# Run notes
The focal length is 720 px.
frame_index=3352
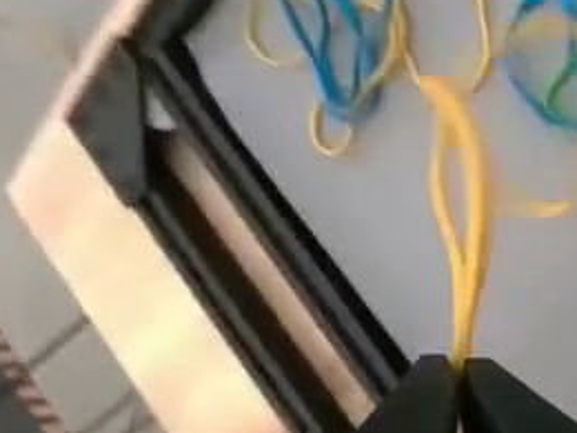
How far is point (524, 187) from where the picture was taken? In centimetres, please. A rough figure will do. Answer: 27 cm
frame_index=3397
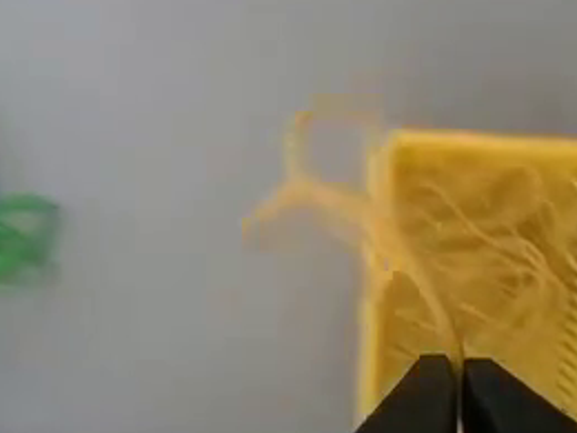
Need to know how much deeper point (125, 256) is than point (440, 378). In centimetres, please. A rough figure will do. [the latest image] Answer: 24 cm
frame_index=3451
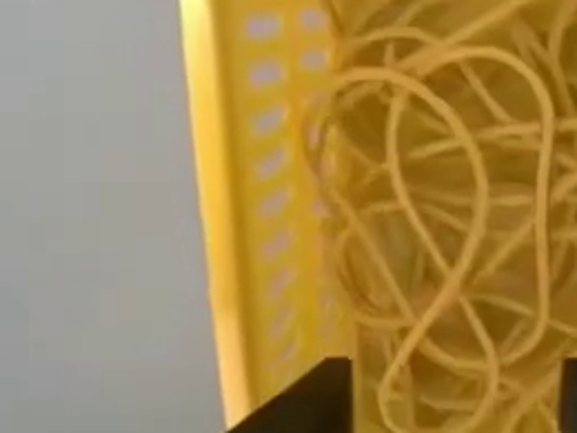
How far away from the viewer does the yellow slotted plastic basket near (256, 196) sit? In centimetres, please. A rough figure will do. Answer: 11 cm
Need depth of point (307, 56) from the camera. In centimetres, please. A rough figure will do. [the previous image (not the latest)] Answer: 32 cm
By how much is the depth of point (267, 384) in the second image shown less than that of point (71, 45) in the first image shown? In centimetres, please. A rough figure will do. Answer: 134 cm
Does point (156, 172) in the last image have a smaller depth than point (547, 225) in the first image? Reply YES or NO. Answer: YES
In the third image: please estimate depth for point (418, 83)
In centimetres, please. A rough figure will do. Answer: 14 cm
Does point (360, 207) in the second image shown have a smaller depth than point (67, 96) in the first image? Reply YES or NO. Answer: YES
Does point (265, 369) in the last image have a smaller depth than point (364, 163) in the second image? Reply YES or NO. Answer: YES
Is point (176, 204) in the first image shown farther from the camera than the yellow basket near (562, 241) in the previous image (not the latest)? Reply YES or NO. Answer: YES
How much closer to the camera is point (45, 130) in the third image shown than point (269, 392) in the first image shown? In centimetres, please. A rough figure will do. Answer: 18 cm
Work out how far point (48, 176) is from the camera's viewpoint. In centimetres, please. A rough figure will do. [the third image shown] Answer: 17 cm
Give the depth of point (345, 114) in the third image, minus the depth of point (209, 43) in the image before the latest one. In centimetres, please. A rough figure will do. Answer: -17 cm
